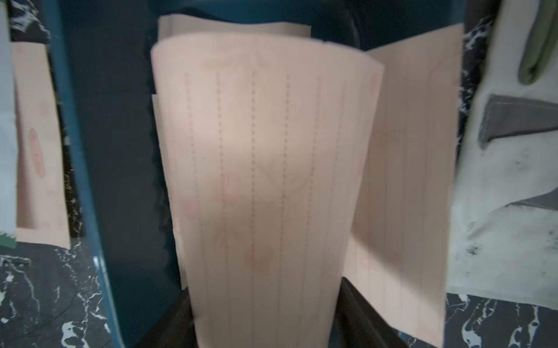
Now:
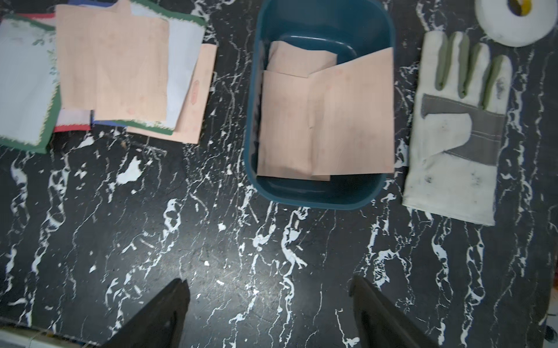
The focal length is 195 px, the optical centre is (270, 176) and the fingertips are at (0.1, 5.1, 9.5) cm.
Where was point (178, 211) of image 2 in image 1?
[81, 336]
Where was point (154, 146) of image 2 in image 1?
[7, 254]
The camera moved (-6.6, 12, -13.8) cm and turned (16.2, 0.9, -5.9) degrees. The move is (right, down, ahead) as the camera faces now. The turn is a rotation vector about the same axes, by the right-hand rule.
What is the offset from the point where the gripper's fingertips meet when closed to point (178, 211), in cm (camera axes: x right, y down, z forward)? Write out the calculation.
Match in image 1: (81, 336)
Lens distortion: small
Corrected for the turn = (81, 336) rotated by (-16.2, -0.9, 5.9) degrees = (-17, 433)
Disparity in y = 433 − 211 = 222 px
Pixels from centre = 433 − 176 = 257 px
Depth = (focal length × move down − pixels from centre × move ahead) / disparity = (195 × 12 − 257 × (-13.8)) / 222 = (2340 − (-3546.6)) / 222 = 5886.6 / 222 = 26.5 cm
Right of the camera ≈ -12.6 cm
Down from the camera ≈ 4.4 cm
From the fingertips = (right, down, depth) − fingertips = (-12.6, 4.4, 26.5) − (0.1, 5.1, 9.5) = (-12.7, -0.7, 17.0) cm
If I closed now, would that point be between the fingertips? no
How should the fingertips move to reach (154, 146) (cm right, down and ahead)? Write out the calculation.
Match in image 1: (7, 254)
Lens distortion: small
Corrected for the turn = (7, 254) rotated by (-16.2, -0.9, 5.9) degrees = (-55, 296)
Disparity in x = -55 − 154 = -209 px
Pixels from centre = -55 − 270 = -325 px
Depth = (focal length × move right − pixels from centre × move ahead) / disparity = (195 × (-6.6) − (-325) × (-13.8)) / (-209) = (-1287 − 4485) / (-209) = -5772 / (-209) = 27.6 cm
Right of the camera ≈ -16.4 cm
Down from the camera ≈ -3.9 cm
From the fingertips = (right, down, depth) − fingertips = (-16.4, -3.9, 27.6) − (0.1, 5.1, 9.5) = (-16.5, -9.0, 18.1) cm
If I closed now, would that point be between the fingertips? no
